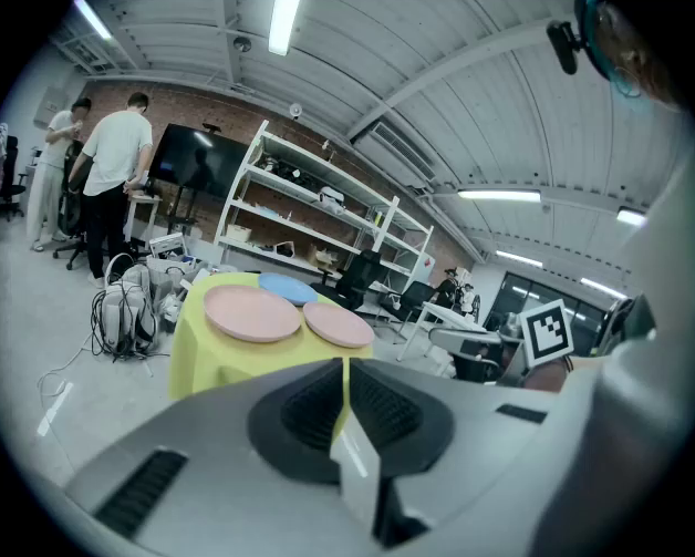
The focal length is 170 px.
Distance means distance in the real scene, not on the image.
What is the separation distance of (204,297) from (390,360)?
6.385ft

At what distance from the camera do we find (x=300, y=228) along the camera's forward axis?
191.0 centimetres

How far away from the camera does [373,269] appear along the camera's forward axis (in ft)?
6.747

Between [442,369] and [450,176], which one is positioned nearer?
[442,369]

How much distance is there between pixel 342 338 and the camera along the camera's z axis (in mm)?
487

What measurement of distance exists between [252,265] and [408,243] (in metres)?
3.029

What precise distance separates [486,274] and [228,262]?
7.190m

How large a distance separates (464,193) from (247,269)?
3.520 metres

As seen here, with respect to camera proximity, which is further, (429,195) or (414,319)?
(429,195)

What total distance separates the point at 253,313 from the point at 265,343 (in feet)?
0.381

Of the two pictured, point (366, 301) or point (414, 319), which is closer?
point (414, 319)

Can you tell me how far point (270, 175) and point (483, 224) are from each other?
454.6cm

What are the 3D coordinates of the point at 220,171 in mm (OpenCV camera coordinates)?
(-1455, -1234, 1444)

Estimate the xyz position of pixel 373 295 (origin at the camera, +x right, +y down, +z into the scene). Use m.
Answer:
(0.536, 0.344, 3.411)

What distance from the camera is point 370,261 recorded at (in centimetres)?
211.5

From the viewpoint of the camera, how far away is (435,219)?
364.5cm

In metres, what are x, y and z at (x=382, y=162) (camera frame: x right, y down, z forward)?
(0.576, -1.917, 2.396)

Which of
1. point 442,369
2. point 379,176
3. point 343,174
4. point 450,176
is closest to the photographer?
point 442,369

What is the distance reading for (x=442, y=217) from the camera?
10.974ft

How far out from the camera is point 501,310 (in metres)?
4.252

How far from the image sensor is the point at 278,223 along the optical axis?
91.74 inches

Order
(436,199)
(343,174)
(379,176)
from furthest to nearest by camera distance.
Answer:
1. (436,199)
2. (379,176)
3. (343,174)

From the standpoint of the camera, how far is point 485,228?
3497mm
